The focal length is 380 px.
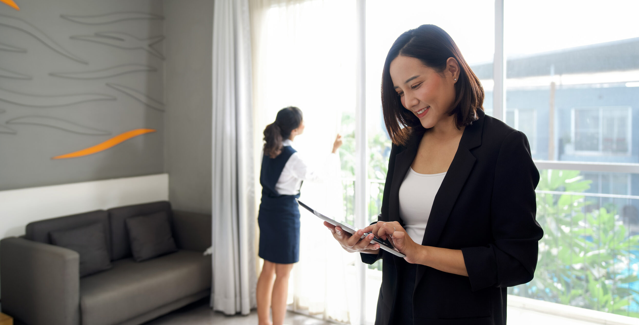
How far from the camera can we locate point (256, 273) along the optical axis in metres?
3.37

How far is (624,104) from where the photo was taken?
2.64 m

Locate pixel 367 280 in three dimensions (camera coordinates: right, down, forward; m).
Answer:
(0.42, 1.04, 3.33)

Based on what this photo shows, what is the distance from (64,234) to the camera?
112 inches

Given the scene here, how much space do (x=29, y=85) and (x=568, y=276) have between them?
14.8ft

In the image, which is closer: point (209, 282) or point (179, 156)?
point (209, 282)

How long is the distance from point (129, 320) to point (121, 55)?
2403mm

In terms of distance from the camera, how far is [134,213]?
11.3ft

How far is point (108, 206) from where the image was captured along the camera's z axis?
11.5 ft

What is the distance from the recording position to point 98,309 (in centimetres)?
249

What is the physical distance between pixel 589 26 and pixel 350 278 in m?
2.48

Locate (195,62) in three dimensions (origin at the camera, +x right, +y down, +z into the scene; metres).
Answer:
(-1.25, -1.02, 3.82)

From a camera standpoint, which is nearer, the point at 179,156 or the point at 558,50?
the point at 558,50

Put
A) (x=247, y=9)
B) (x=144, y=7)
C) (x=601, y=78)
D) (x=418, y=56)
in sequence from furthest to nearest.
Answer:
(x=144, y=7), (x=247, y=9), (x=601, y=78), (x=418, y=56)

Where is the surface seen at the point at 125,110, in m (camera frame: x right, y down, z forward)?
(-1.89, -0.51, 3.67)

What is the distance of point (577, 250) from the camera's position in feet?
9.74

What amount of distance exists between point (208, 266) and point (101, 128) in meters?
1.60

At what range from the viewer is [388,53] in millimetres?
1196

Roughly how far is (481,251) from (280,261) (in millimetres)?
1974

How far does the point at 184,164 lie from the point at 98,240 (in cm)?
118

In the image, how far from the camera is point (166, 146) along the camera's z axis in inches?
160

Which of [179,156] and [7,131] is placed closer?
[7,131]

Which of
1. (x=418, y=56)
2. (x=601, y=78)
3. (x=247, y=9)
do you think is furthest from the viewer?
(x=247, y=9)
